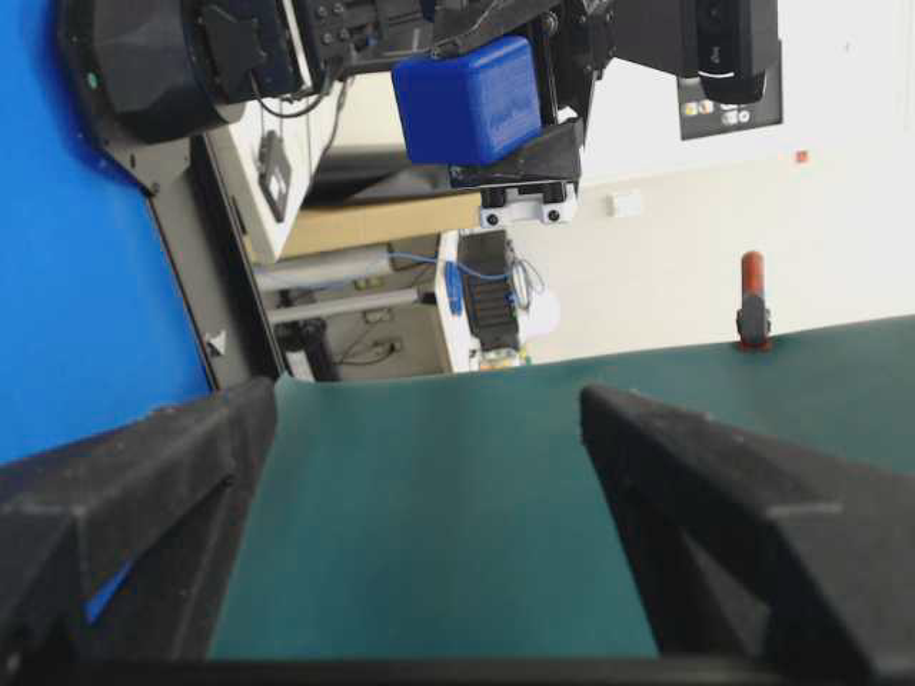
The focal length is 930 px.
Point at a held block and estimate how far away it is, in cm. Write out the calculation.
Location: (466, 99)
Endpoints: (401, 121), (538, 91)
Size in pixels = sqrt((538 - 401)^2 + (121 - 91)^2) = 140 px
Actual size ≈ 5.3 cm
Depth = focal length * actual size / size in pixels = 930 * 5.3 / 140 = 35.2 cm
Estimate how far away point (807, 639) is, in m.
0.087
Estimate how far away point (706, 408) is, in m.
0.826
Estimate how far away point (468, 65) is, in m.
0.316
